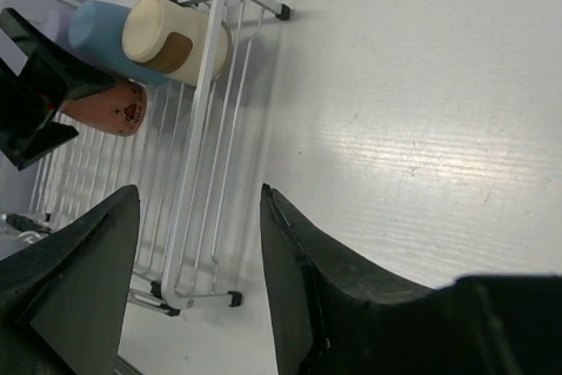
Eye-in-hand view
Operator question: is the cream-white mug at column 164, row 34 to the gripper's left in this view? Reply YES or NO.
YES
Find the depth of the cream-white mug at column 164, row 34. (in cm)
41.0 centimetres or so.
